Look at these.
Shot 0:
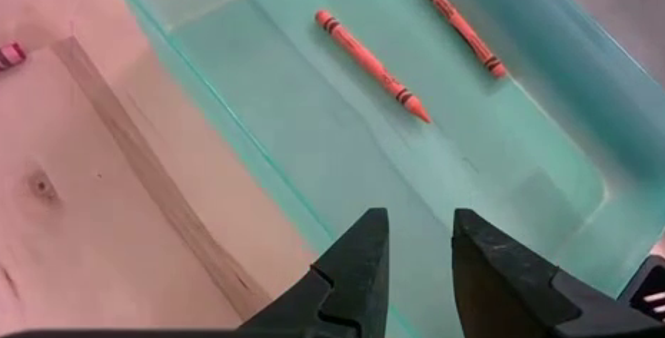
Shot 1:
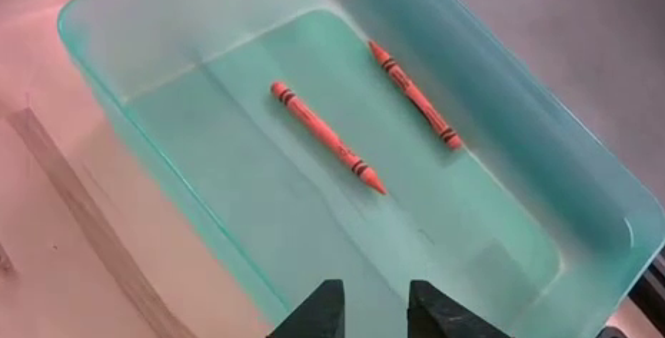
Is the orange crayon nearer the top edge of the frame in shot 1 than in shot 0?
no
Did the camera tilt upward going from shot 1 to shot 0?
no
